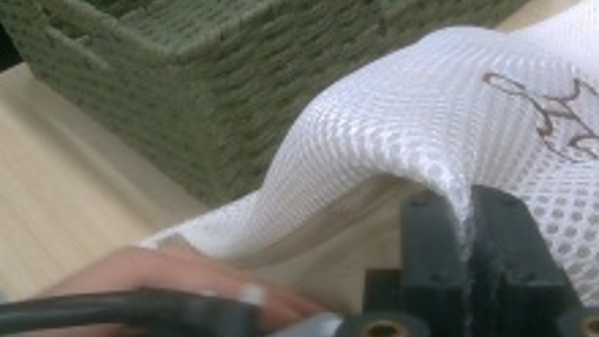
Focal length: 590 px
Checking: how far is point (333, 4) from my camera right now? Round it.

around 34 cm

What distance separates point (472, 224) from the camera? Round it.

around 10 cm

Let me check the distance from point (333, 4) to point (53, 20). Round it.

around 18 cm

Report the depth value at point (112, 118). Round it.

around 41 cm

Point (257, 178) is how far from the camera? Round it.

around 36 cm

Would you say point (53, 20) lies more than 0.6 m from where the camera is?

nope

